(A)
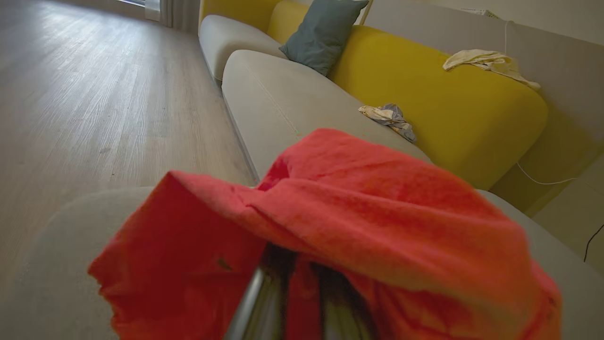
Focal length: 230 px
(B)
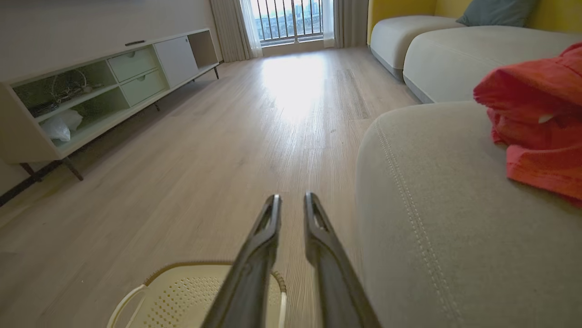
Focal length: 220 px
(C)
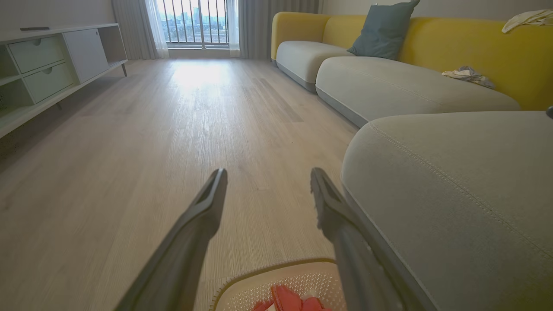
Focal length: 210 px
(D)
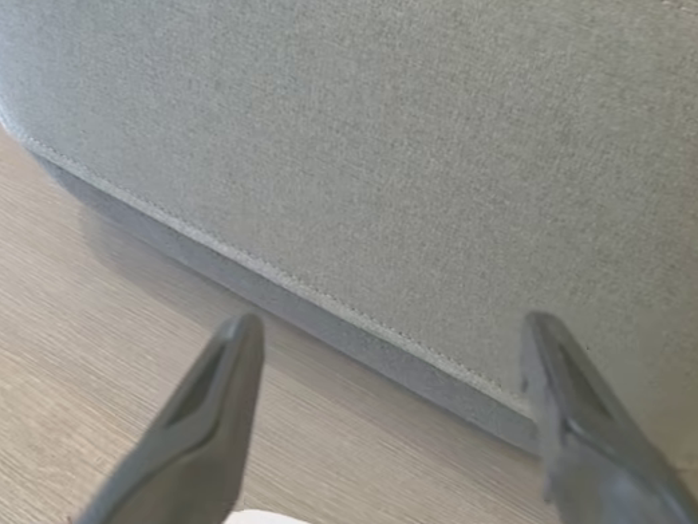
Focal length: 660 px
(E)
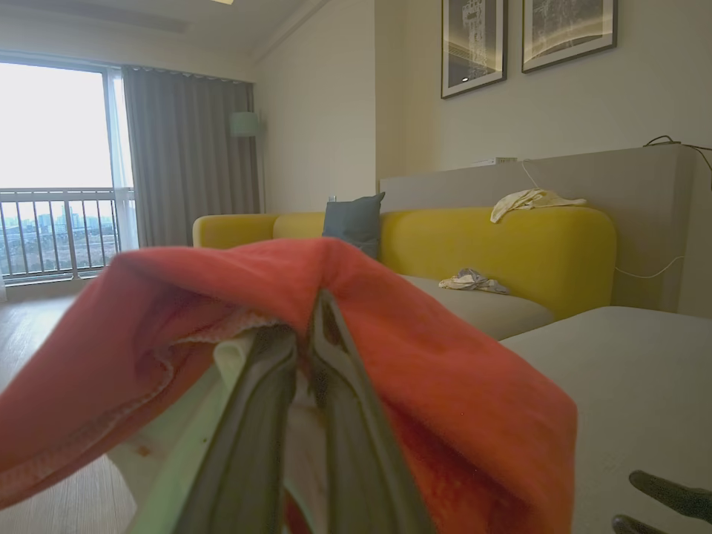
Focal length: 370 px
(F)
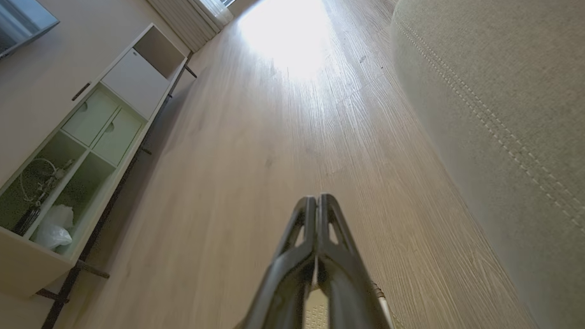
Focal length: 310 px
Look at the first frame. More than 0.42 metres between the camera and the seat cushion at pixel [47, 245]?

No.

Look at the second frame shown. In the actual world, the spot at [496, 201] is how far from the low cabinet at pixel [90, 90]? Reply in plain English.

The estimated distance from the low cabinet at pixel [90, 90] to the spot at [496, 201] is 1.701 metres.

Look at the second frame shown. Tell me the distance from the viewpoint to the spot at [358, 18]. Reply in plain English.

The spot at [358, 18] has a depth from the camera of 2.949 metres.

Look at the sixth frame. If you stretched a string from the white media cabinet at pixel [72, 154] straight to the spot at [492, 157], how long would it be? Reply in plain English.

The estimated distance from the spot at [492, 157] to the white media cabinet at pixel [72, 154] is 1.702 metres.

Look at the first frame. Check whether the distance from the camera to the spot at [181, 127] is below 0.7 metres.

No.

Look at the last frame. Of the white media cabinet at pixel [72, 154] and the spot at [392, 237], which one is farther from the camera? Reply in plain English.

As for the spot at [392, 237] and the white media cabinet at pixel [72, 154], the farther away is the white media cabinet at pixel [72, 154].

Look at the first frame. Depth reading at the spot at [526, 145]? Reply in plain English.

The z-distance from the camera to the spot at [526, 145] is 0.780 metres.

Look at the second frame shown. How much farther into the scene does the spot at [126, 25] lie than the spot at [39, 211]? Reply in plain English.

Along the optical axis, the spot at [126, 25] is offset behind the spot at [39, 211] by 0.737 metres.

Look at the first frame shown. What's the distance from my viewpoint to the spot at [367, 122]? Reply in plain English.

The distance from the camera to the spot at [367, 122] comes out to 0.808 metres.

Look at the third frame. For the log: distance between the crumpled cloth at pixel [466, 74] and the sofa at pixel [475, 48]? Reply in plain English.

The direct distance between the crumpled cloth at pixel [466, 74] and the sofa at pixel [475, 48] works out to 0.232 metres.

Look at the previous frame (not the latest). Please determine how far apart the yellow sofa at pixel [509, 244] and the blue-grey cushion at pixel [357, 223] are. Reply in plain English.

The real-world distance between the yellow sofa at pixel [509, 244] and the blue-grey cushion at pixel [357, 223] is approximately 0.801 metres.

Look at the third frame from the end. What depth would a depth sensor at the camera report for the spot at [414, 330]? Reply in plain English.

The depth of the spot at [414, 330] is 0.366 metres.

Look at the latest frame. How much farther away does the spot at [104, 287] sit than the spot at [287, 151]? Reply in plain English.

How much farther the spot at [104, 287] is than the spot at [287, 151] from the camera: 0.256 metres.

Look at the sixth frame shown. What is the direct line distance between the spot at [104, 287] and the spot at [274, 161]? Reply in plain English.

The actual distance between the spot at [104, 287] and the spot at [274, 161] is close to 0.876 metres.

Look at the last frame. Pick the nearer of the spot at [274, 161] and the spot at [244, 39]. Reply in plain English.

Between the spot at [274, 161] and the spot at [244, 39], the lens is nearest to the spot at [274, 161].

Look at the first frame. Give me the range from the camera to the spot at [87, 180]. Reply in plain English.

In camera coordinates, the spot at [87, 180] has a depth of 0.694 metres.

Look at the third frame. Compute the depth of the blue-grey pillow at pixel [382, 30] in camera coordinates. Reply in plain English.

The blue-grey pillow at pixel [382, 30] is at a depth of 1.595 metres.

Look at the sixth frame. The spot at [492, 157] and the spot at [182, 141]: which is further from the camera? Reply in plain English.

Depth comparison of the spot at [492, 157] and the spot at [182, 141]: the farther is the spot at [182, 141].

